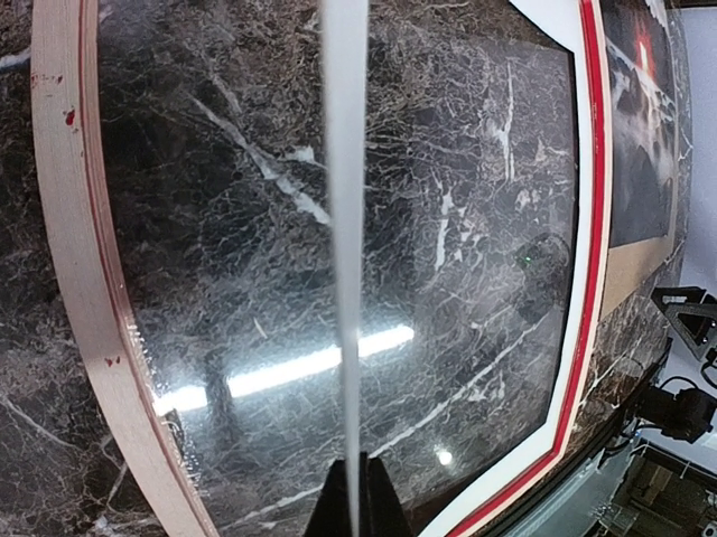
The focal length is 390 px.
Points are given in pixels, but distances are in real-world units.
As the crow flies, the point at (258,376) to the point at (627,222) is 36.6 cm.
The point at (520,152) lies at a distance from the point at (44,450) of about 28.5 cm.
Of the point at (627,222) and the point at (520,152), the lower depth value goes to the point at (520,152).
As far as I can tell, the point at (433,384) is 21.0 cm from the camera.
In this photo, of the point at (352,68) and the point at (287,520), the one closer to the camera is the point at (352,68).
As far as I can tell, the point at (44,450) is 11.0 cm from the camera.
